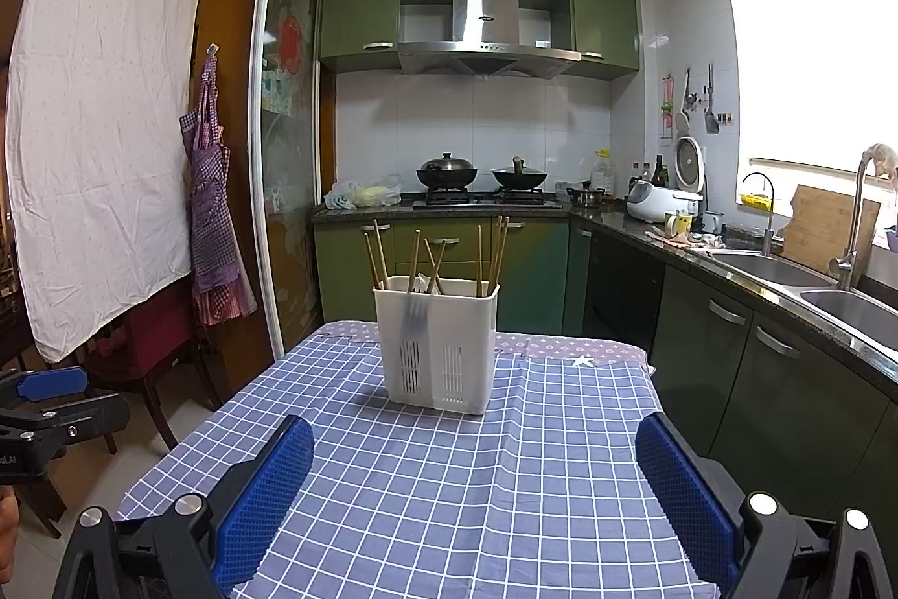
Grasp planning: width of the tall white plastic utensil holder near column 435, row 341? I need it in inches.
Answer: approximately 5.5 inches
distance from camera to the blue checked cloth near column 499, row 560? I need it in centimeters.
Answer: approximately 28.8 centimeters
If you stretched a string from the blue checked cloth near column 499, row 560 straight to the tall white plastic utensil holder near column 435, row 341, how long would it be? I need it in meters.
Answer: approximately 0.254 meters
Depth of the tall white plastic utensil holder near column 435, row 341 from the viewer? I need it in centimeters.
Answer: approximately 46.1 centimeters
